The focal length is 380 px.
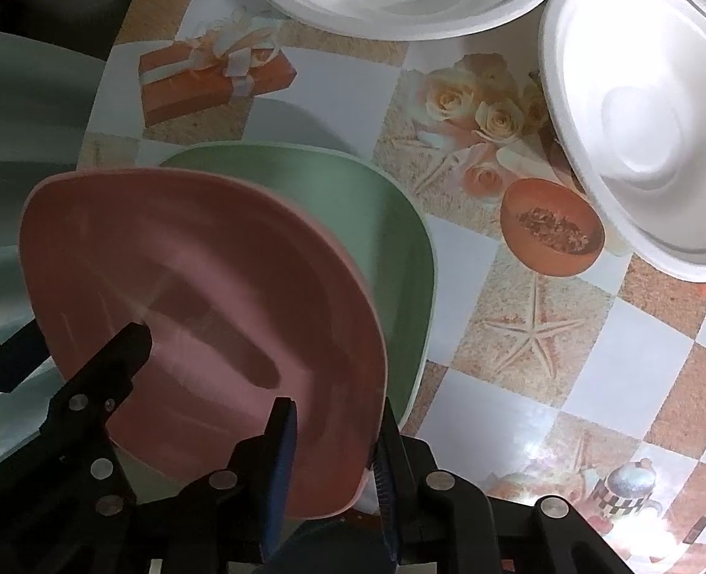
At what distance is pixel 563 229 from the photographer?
0.187 meters

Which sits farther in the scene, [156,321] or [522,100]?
[522,100]

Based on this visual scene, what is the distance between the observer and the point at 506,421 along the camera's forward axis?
8.29 inches

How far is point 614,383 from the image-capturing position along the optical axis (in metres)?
0.191

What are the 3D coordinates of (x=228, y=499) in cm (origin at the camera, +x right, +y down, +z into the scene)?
(-2.5, 4.4, 6.6)

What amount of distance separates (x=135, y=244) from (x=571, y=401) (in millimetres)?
247

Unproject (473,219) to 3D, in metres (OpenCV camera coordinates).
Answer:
(0.066, -0.037, 0.197)

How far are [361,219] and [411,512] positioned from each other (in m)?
0.157

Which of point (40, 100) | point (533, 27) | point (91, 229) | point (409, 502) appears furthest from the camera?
point (40, 100)

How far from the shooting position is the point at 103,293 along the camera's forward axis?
0.446 ft

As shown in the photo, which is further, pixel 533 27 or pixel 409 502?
pixel 533 27

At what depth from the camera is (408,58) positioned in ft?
0.616

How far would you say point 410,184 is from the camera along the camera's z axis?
0.201 meters

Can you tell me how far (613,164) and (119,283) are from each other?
0.260 m

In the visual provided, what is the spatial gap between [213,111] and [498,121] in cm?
17.5

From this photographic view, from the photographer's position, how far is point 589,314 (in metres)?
0.190

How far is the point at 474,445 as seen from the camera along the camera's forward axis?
0.218 meters

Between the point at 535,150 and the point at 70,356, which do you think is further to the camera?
the point at 535,150

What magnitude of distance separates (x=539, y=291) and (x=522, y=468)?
119mm

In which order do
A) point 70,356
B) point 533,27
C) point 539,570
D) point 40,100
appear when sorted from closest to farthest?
1. point 539,570
2. point 70,356
3. point 533,27
4. point 40,100

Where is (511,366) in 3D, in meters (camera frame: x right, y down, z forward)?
(0.094, 0.045, 0.205)

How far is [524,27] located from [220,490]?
25.9 centimetres

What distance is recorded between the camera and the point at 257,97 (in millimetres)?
208
